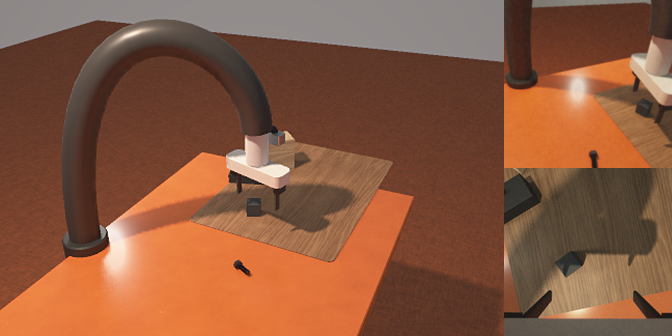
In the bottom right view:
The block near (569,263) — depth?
14.8 cm

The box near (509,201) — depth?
16.1 cm

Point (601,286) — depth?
17.4 cm

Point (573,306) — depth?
17.8 cm

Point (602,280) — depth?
17.3 cm

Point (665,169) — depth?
16.3 cm

